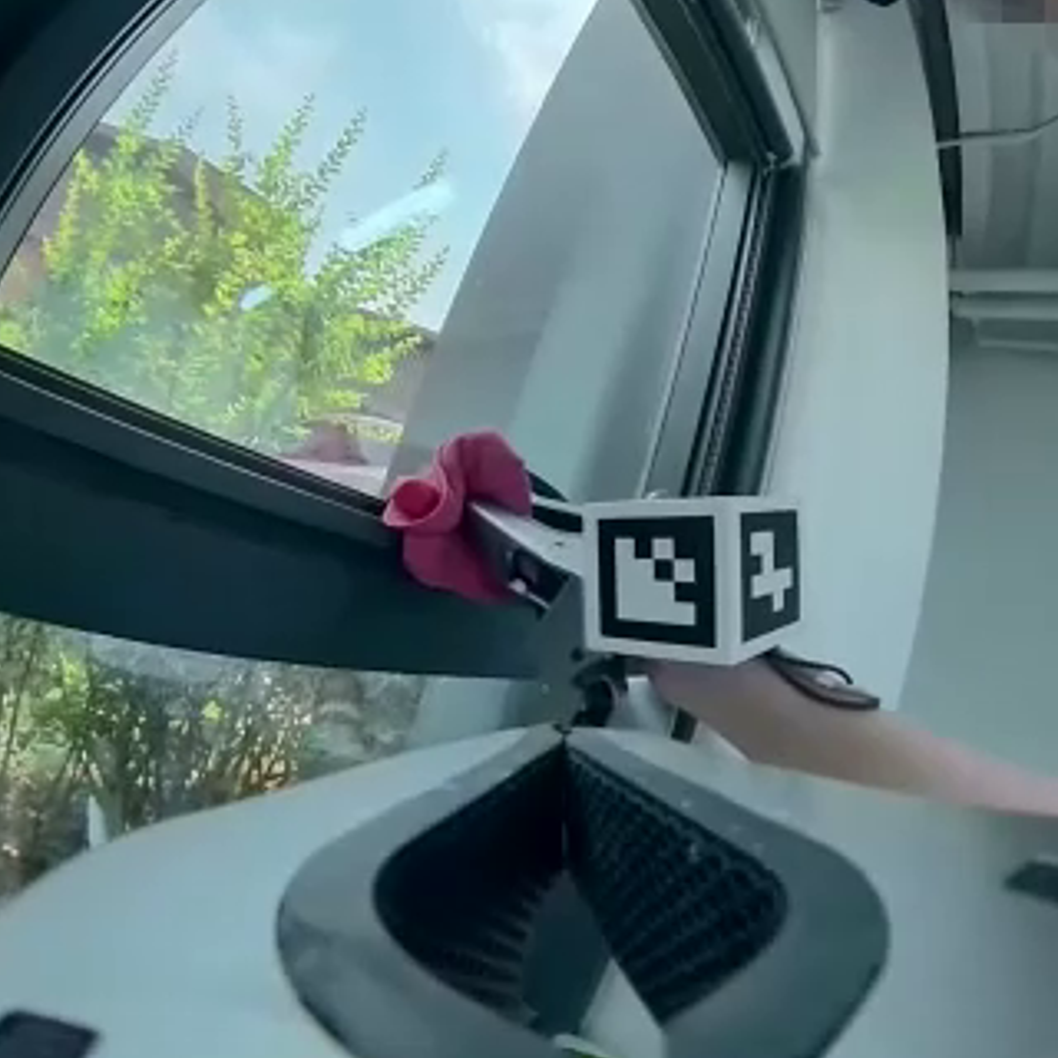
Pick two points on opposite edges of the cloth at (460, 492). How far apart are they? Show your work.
Actual span ≈ 9.6 cm
Opposite edges: (440, 589), (473, 434)
Apparent span = √((473 - 440)² + (589 - 434)²) = 158 px
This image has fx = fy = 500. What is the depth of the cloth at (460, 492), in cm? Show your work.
Depth = focal length × actual span / apparent span = 500 × 9.6 / 158 = 30.4 cm
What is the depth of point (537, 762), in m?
0.094
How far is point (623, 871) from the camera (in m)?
0.082
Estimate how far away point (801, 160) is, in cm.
72.2
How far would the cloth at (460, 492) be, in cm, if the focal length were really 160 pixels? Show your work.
Depth = focal length × actual span / apparent span = 160 × 9.6 / 158 = 9.7 cm
